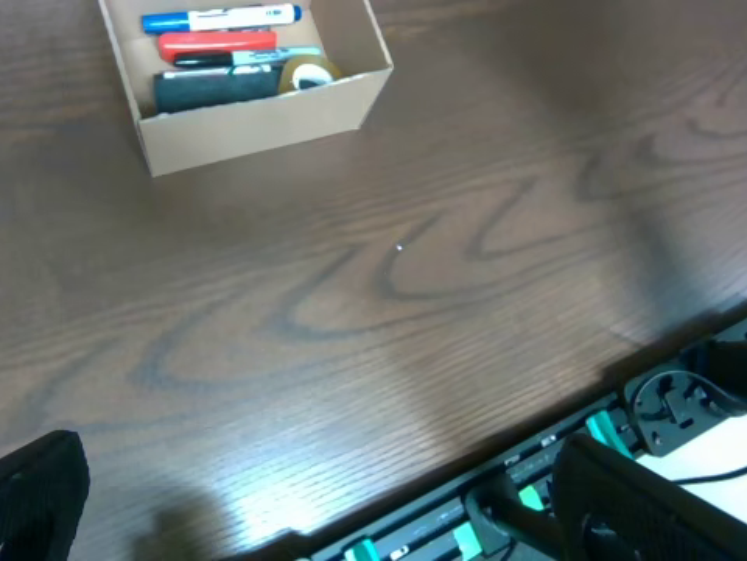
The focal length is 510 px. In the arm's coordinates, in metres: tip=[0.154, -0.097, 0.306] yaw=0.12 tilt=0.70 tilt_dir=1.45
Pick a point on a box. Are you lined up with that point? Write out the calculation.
Box: at (198, 137)
Going straight down, the gripper lands at: (233, 409)
Error right in the image ≈ -0.037 m
Error up in the image ≈ 0.199 m
Image right, in the arm's axes = (cos(yaw), sin(yaw)) = (cos(0.12), sin(0.12)) = (0.993, 0.120)
Image up, in the arm's axes = (-sin(yaw), cos(yaw)) = (-0.120, 0.993)
Move = error right × image right + error up × image up = -0.037 × (0.993, 0.120) + 0.199 × (-0.120, 0.993) = (-0.061, 0.193) m
Target = tip + move = (0.154, -0.097) + (-0.061, 0.193) = (0.093, 0.096) m
Distance to move = √((-0.061)² + 0.193²) = 0.202 m
Lined up (within 0.02 m)? 0.202 ≥ 0.02, so no
